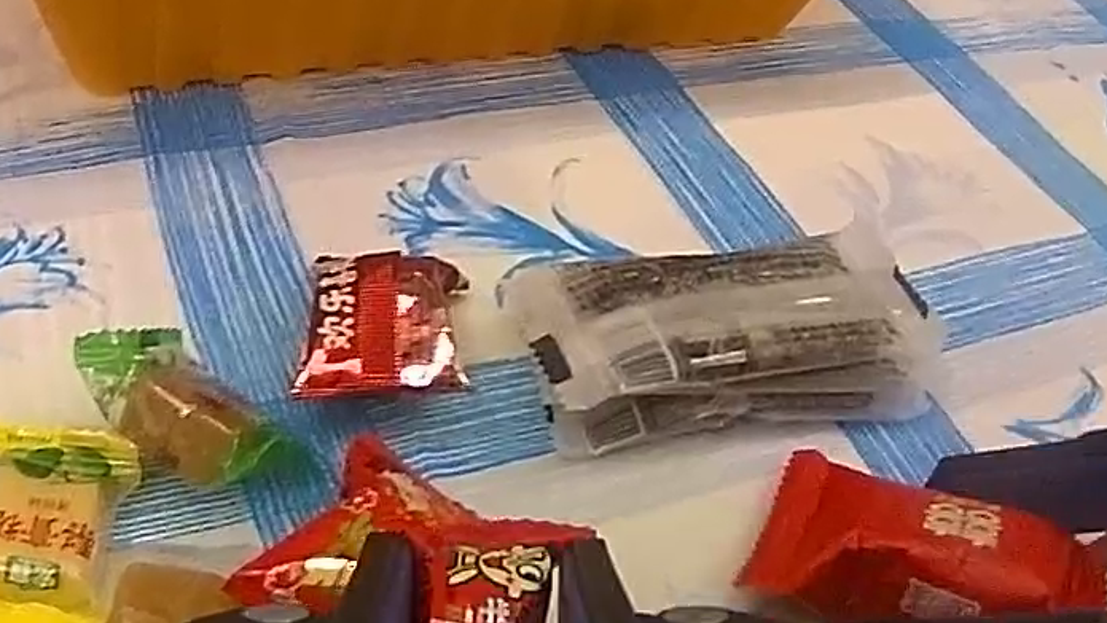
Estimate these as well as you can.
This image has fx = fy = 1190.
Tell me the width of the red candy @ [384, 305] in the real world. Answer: Around 3 cm, I'd say.
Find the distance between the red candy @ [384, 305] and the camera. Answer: Approximately 23 cm.
